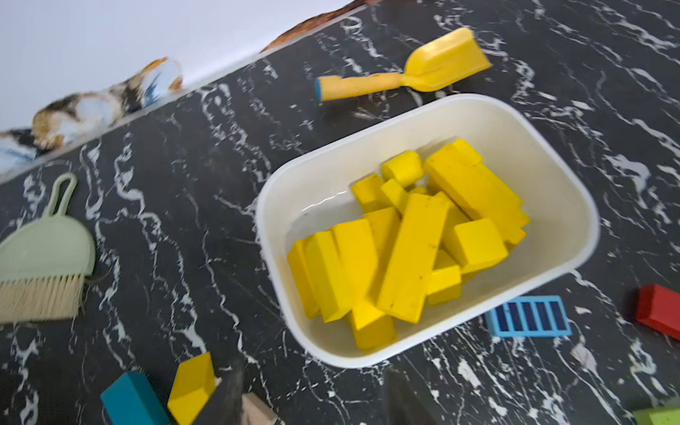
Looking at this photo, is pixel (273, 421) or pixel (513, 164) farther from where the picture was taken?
pixel (513, 164)

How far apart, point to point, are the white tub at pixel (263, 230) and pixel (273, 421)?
5.2 inches

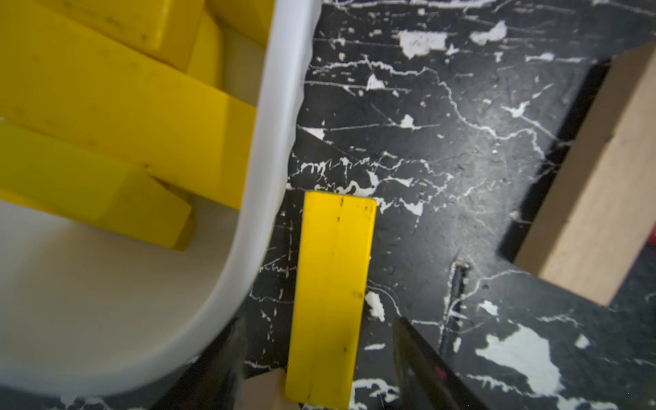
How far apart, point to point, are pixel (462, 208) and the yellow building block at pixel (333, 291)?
2.7 inches

